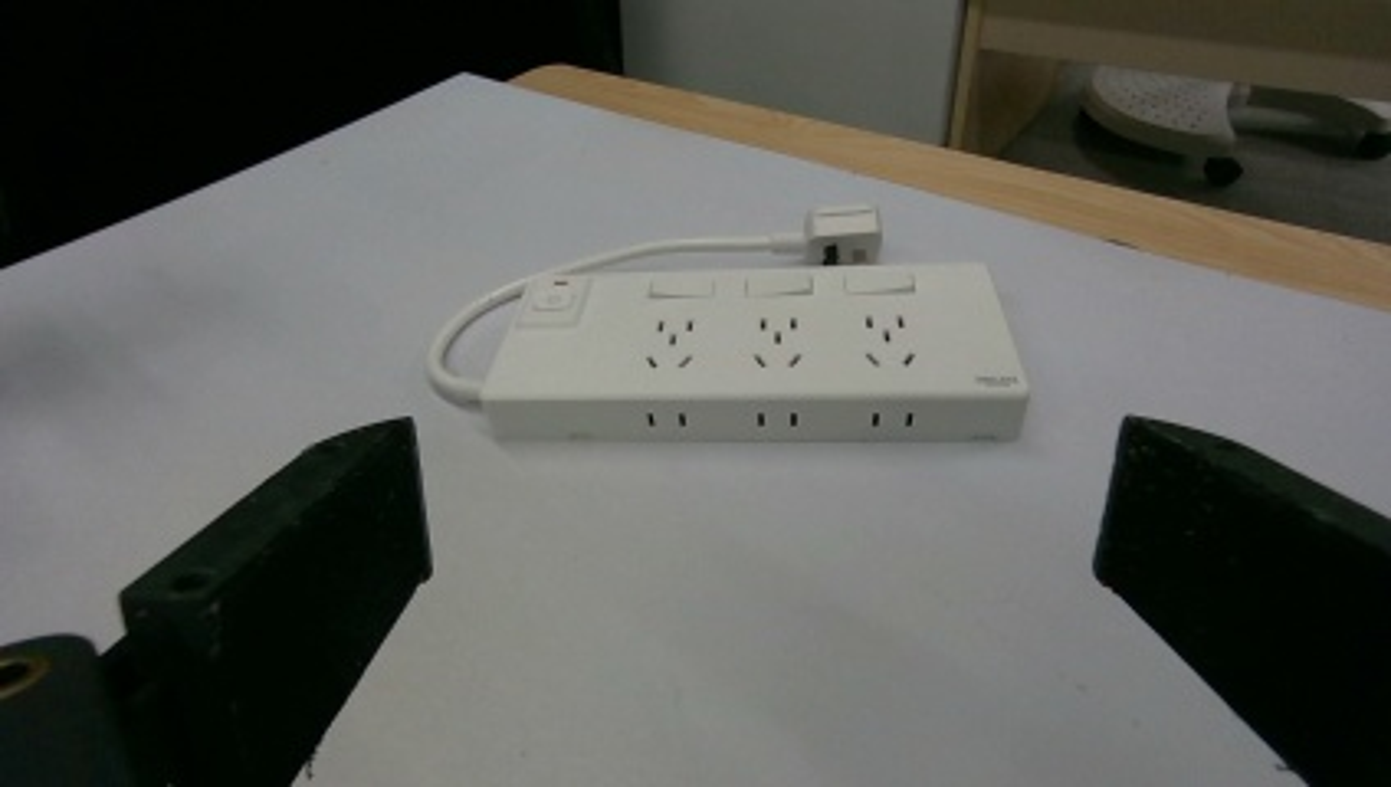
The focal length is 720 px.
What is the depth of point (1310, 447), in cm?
25.8
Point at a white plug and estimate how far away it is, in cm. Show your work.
Pixel: (841, 227)
Edges: (805, 234), (880, 234)
Apparent size = 880 − 805 = 75 px
True size ≈ 3.6 cm
Depth = focal length × true size / apparent size = 720 × 3.6 / 75 = 34.6 cm
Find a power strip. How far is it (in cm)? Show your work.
Pixel: (828, 352)
Edges: (500, 350), (1012, 350)
Apparent size = 1012 − 500 = 512 px
True size ≈ 20.9 cm
Depth = focal length × true size / apparent size = 720 × 20.9 / 512 = 29.4 cm
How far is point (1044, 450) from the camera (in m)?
0.27
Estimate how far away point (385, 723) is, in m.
0.22
